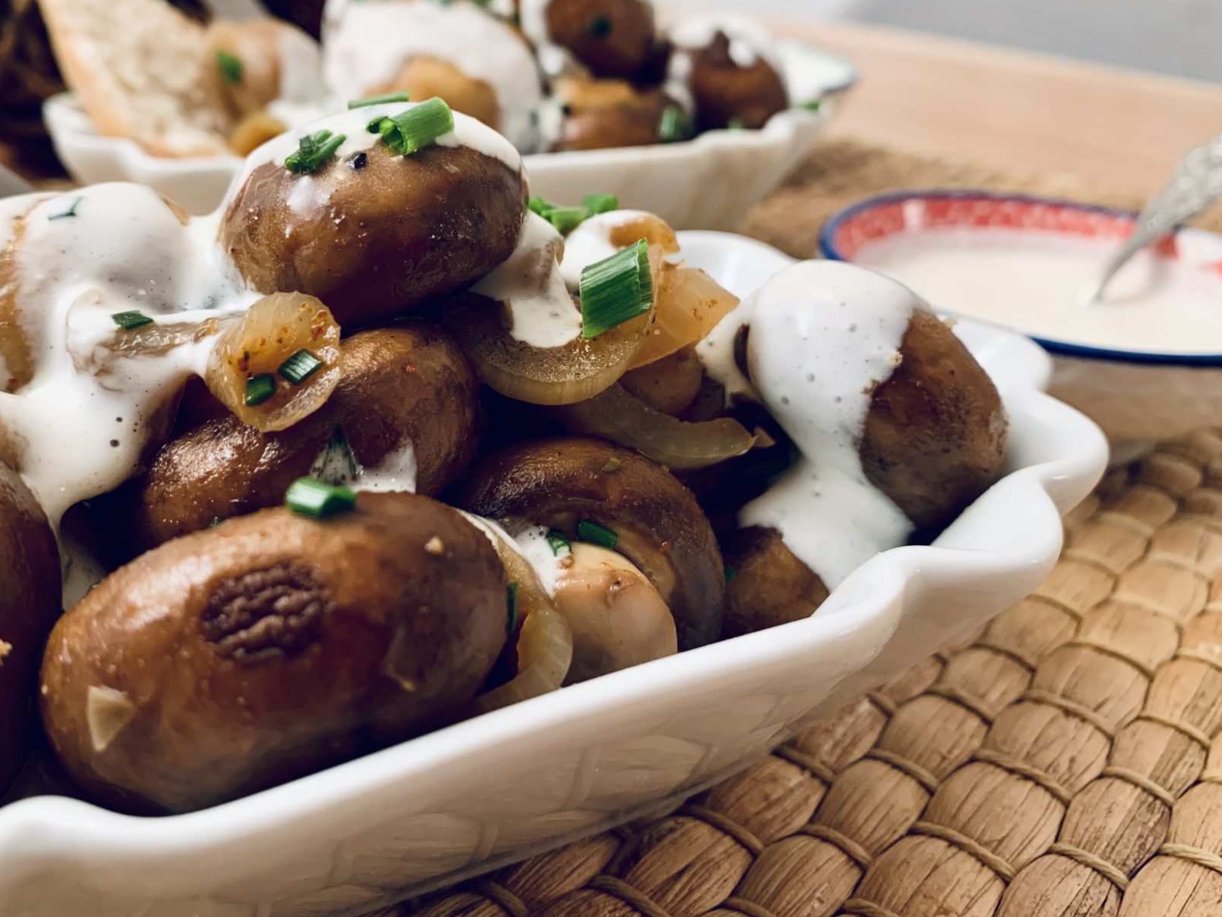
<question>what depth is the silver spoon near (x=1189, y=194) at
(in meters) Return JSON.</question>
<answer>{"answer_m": 0.380}</answer>
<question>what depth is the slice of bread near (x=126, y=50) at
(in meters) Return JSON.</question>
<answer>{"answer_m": 0.419}</answer>
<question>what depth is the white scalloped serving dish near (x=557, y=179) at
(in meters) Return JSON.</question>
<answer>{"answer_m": 0.370}</answer>
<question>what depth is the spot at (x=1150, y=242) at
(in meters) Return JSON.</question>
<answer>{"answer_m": 0.381}</answer>
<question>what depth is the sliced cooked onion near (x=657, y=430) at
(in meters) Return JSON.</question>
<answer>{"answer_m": 0.273}</answer>
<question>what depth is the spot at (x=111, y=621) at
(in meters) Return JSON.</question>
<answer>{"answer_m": 0.231}</answer>
